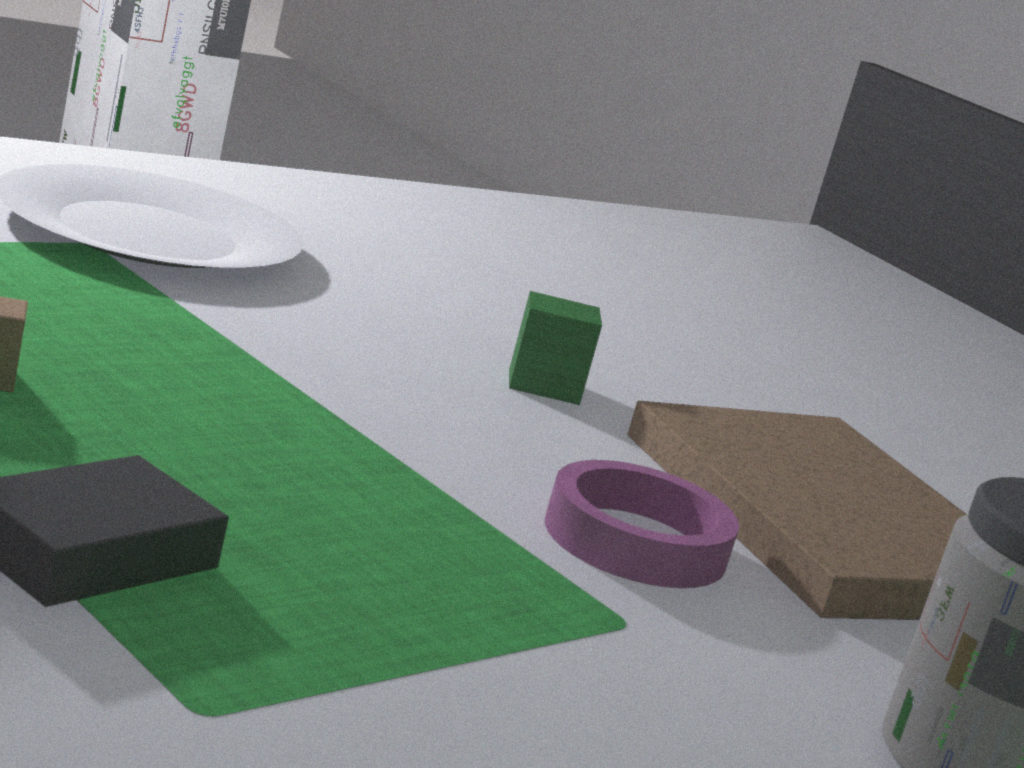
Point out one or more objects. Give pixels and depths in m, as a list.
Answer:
- box (103, 529): 0.720 m
- plate (149, 216): 1.226 m

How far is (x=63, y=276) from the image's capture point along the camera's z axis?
107.7 cm

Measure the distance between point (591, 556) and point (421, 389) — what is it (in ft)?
0.710

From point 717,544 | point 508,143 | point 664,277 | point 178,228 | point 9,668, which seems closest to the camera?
point 9,668

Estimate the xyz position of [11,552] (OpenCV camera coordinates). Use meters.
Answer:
(-0.202, 0.068, 0.713)

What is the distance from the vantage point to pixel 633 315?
1.313 metres

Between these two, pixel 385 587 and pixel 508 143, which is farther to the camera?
pixel 508 143

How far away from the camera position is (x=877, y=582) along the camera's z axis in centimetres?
88.7

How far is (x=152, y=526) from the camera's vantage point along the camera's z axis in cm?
73.4

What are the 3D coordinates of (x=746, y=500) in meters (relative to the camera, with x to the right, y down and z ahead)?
(0.126, 0.062, 0.946)

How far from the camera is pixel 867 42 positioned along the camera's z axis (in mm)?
3751

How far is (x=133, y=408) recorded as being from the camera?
2.996ft

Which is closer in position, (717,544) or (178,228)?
(717,544)

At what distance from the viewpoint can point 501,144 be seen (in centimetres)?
482.0

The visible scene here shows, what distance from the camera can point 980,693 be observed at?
716 millimetres

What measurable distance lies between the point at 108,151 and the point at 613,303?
41.3 centimetres

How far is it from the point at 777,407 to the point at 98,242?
0.459 m

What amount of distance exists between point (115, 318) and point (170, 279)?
9.8cm
